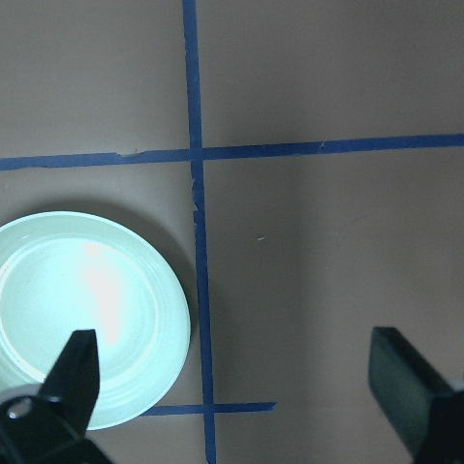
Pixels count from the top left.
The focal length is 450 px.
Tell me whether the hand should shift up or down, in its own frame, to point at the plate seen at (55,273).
down
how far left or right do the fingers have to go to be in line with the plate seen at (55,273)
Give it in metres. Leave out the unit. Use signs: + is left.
0.138
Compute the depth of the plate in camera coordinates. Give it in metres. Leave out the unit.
0.382
